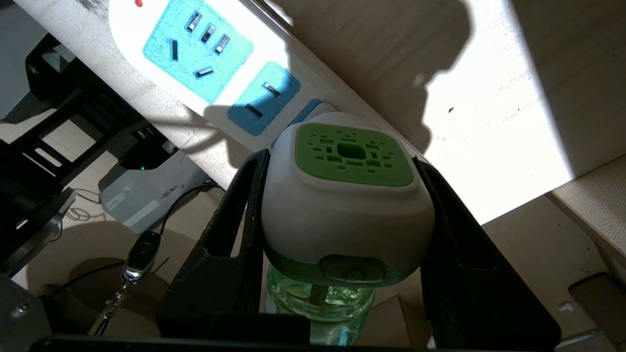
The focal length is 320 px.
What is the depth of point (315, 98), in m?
0.163
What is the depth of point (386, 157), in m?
0.100
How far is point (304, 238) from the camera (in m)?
0.085
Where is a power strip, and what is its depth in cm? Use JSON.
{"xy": [246, 88], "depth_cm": 15.9}
